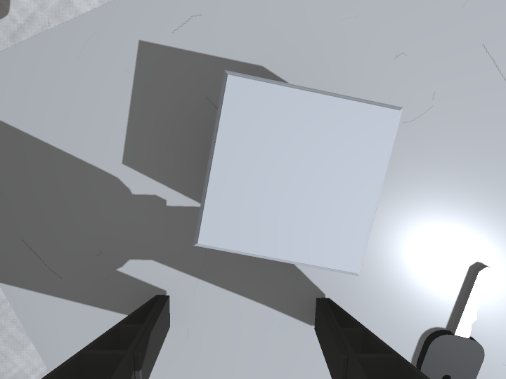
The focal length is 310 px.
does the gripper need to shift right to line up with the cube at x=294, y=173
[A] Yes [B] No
[A]
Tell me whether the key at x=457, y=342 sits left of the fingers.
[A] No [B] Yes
[A]
